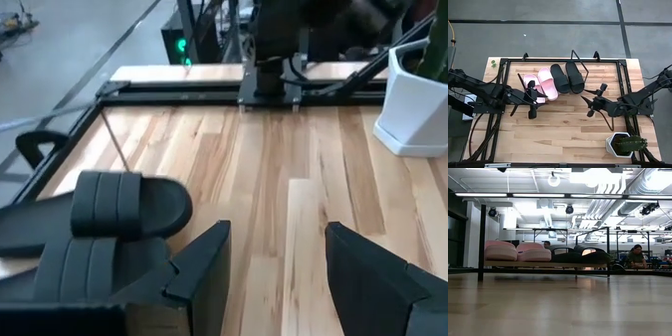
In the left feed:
lateral gap to the black slides at (83,224) - left 19.6cm
fingertip plane to the black slides at (83,224) - 21.3cm
